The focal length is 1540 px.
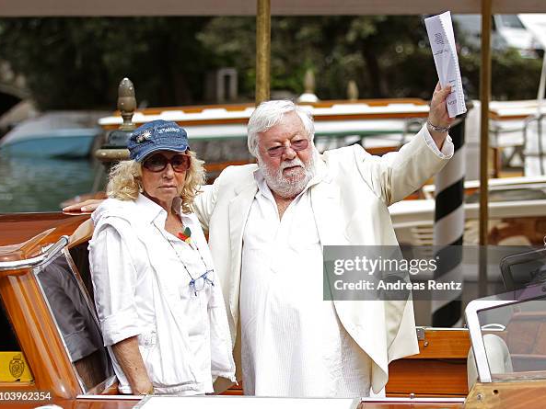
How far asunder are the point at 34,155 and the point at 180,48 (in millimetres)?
9036

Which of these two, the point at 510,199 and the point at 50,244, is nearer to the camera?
the point at 50,244

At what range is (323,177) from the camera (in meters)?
5.63

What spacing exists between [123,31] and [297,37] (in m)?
7.88

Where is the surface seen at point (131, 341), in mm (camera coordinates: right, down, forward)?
(-448, 434, 4872)

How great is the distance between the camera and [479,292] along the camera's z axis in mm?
9258

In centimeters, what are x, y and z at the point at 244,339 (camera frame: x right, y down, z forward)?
(-10, 49, 561)

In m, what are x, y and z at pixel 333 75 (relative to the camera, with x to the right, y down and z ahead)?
(1.76, -3.73, 44.53)

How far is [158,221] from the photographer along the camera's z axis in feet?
16.7

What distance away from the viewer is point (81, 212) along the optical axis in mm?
5905

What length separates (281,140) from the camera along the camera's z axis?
5.46 metres

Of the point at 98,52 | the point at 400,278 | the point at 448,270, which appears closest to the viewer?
the point at 400,278

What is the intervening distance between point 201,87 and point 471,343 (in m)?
46.6

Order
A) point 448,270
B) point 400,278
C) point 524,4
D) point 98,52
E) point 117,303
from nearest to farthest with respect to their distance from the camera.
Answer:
point 117,303, point 400,278, point 448,270, point 524,4, point 98,52

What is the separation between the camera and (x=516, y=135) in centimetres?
1828

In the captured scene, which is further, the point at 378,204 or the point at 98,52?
the point at 98,52

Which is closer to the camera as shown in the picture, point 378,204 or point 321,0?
point 378,204

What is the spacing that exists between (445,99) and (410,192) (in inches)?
19.0

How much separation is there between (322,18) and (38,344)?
3472 centimetres

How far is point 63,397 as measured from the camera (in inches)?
189

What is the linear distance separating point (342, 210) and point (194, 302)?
806 millimetres

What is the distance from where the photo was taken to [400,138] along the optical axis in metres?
14.3

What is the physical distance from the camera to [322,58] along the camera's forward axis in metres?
42.2
